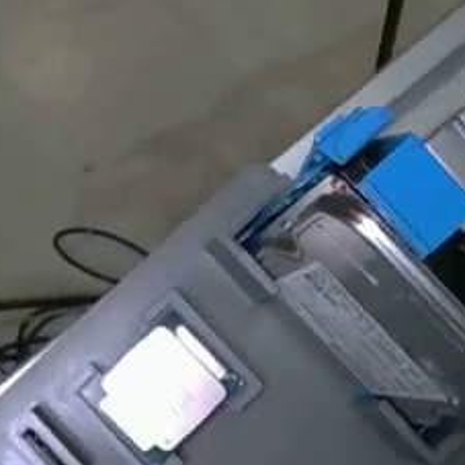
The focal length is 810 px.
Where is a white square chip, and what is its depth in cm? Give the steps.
Position in the image: (164, 390)
Edges: (121, 431), (205, 347)
Size in pixels = √((205 − 121)² + (431 − 347)²) = 119 px
Actual size ≈ 5.0 cm
Depth = focal length × actual size ÷ size in pixels = 810 × 5.0 ÷ 119 = 34.0 cm
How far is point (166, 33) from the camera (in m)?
1.258
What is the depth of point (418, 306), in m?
0.219
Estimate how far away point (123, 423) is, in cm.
34.1
